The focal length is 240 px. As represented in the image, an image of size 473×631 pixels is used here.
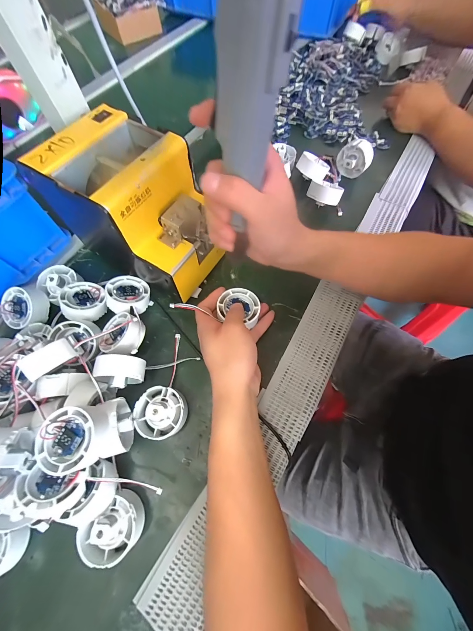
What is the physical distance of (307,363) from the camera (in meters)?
0.30

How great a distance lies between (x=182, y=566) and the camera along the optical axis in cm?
22.6

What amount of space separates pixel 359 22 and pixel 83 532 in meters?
1.09

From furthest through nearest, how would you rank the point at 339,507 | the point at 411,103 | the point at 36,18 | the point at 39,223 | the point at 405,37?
the point at 405,37, the point at 411,103, the point at 339,507, the point at 39,223, the point at 36,18

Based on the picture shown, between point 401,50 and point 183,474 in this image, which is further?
point 401,50

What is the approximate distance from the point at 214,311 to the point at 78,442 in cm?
18.1

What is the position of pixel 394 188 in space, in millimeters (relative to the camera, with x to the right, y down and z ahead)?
(278, -223, 419)

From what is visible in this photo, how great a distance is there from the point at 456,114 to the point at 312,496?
72.2 centimetres

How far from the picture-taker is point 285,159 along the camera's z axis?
440 millimetres

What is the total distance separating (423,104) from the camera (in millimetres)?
451

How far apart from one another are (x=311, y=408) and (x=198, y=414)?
0.439ft

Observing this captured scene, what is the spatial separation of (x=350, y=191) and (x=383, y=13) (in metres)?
0.52

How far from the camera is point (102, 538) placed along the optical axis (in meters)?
0.22

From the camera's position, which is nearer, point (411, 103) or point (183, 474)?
point (183, 474)

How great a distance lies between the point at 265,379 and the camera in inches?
11.50

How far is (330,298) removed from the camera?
13.19 inches

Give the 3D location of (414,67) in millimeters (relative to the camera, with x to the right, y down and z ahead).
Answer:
(439, -612, 588)

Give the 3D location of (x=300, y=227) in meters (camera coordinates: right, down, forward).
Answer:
(0.060, -0.083, 0.225)

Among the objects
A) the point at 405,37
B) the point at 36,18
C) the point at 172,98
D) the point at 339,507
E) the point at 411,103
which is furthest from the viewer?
the point at 172,98

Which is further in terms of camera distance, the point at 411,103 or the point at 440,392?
the point at 411,103

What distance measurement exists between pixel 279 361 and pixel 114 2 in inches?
42.43

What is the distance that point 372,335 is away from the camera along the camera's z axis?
44.9 cm

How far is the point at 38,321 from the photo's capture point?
314 mm
